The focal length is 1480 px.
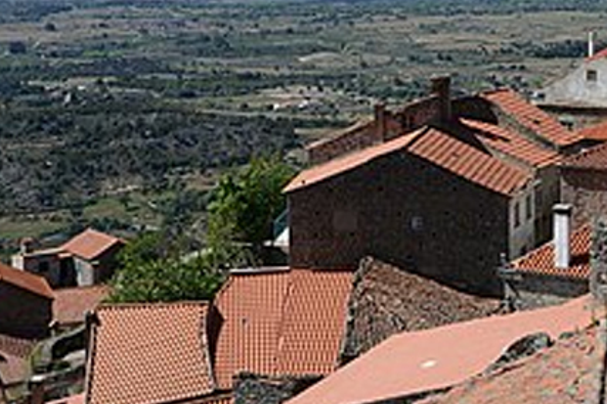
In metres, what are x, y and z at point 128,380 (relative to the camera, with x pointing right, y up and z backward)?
(-4.00, -4.09, -34.78)

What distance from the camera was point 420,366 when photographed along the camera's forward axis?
2471 cm

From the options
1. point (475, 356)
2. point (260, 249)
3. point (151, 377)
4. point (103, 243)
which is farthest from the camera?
point (103, 243)

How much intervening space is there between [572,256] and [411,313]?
431 cm

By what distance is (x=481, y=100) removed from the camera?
46.1m

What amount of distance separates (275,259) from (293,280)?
10.2 m

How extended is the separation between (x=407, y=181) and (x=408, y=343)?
373 inches

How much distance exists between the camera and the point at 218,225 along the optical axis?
172 feet

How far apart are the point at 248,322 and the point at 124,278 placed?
1733 cm

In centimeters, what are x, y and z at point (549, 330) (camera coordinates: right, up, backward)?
(396, -207, -2373)

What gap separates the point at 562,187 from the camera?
37069 mm

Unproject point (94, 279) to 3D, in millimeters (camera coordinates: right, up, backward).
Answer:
(-10629, -3918, -77014)

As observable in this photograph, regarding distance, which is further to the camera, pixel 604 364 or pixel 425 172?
pixel 425 172

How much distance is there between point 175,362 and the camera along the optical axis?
34.9 meters

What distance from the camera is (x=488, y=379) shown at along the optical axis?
800 inches

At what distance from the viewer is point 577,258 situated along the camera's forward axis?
3122 cm

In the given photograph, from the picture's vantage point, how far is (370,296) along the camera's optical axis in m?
34.2

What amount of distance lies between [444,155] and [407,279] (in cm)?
353

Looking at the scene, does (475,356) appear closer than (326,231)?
Yes

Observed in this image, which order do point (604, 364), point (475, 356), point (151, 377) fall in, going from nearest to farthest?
point (604, 364)
point (475, 356)
point (151, 377)

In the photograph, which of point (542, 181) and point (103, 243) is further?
point (103, 243)

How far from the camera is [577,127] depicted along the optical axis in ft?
167

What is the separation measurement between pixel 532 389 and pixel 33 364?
3449cm
